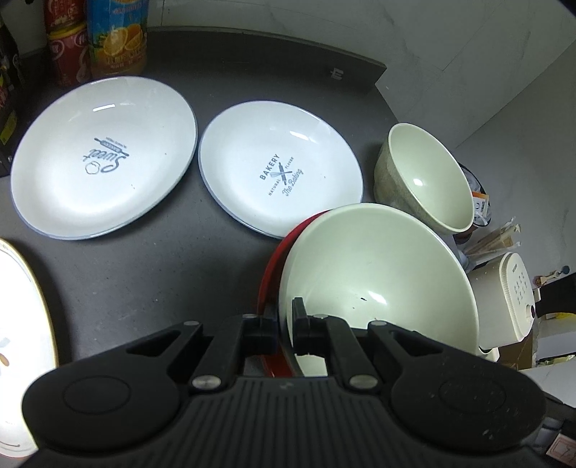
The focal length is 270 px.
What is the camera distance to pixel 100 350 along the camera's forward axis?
6.69 inches

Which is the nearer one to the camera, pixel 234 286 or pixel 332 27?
pixel 234 286

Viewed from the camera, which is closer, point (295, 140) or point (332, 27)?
point (295, 140)

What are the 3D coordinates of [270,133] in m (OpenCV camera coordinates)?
(-0.017, -0.125, 0.293)

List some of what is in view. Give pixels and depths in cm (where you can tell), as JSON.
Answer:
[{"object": "large cream bowl", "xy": [374, 274], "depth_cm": 21.5}, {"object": "gold-rimmed plate", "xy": [22, 324]}, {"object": "smaller cream bowl", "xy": [425, 180], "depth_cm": 34.4}, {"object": "red plate", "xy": [268, 284]}]

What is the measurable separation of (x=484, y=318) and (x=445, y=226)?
1.215 feet

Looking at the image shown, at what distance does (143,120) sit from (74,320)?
216 mm

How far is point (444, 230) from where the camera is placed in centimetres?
25.5

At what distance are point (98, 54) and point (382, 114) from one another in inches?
17.72

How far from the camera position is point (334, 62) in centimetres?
39.5

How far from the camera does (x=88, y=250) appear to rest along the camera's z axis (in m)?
0.194

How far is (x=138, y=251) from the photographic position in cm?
21.1

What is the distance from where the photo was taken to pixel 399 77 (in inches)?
18.31

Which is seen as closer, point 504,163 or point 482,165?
point 504,163

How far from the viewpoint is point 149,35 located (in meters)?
0.265

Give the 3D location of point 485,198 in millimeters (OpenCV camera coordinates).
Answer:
(583, -126, 616)

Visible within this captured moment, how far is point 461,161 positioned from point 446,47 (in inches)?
20.48

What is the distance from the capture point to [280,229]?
254mm
